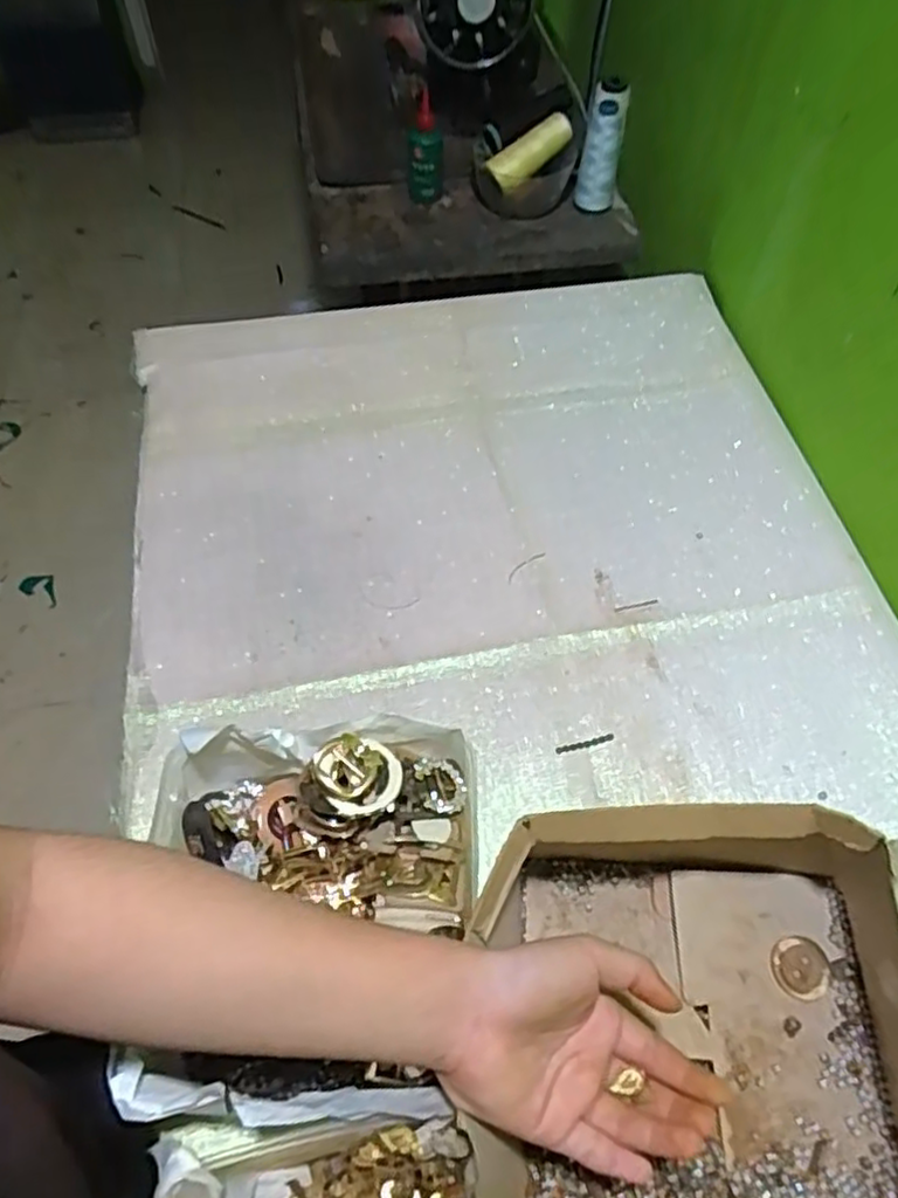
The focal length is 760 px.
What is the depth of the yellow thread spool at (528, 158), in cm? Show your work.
Endpoints: (494, 179), (571, 124)
True size ≈ 10.7 cm
Size in the image = √((571 - 494)² + (179 - 124)²) = 95 px
Depth = focal length · true size / size in the image = 760 · 10.7 / 95 = 85.6 cm
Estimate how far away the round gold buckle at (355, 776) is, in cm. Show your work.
Endpoints: (310, 774), (403, 774)
True size ≈ 5.7 cm
Size in the image = 403 - 310 = 93 px
Depth = focal length · true size / size in the image = 760 · 5.7 / 93 = 46.6 cm
